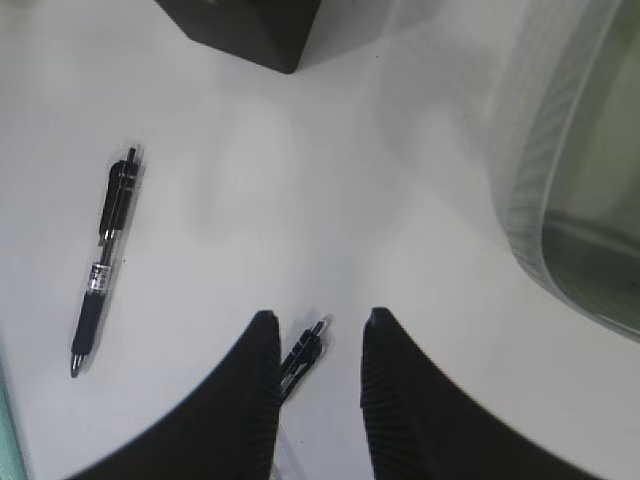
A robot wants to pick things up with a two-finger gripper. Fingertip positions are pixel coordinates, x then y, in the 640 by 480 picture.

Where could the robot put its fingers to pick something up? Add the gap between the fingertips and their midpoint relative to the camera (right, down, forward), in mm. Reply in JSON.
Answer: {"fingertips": [[81, 257], [131, 270]], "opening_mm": 34, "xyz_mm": [-137, 27, 313]}

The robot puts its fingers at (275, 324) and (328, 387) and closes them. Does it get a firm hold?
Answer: Yes

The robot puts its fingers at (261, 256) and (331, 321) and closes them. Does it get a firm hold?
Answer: No

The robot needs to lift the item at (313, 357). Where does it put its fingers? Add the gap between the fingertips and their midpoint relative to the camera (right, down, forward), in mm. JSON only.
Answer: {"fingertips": [[276, 339], [329, 372]], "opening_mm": 38, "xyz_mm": [-12, 83, 301]}

